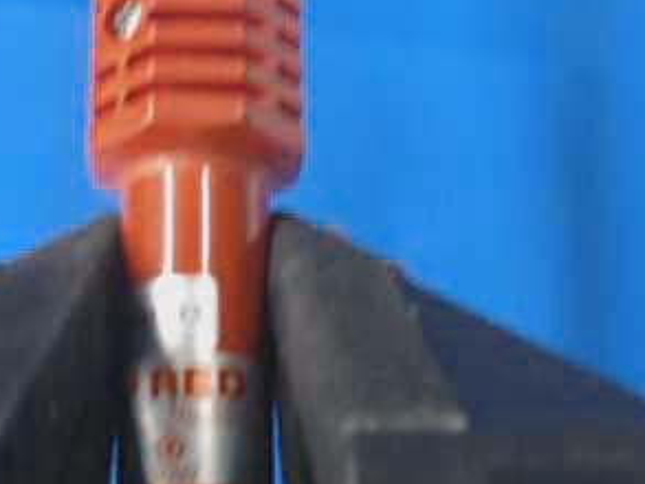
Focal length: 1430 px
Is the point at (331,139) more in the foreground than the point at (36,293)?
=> no
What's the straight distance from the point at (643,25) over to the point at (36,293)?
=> 13cm
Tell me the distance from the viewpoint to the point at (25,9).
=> 24cm
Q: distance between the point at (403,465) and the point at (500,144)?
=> 15cm
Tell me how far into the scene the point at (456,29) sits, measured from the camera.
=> 23cm
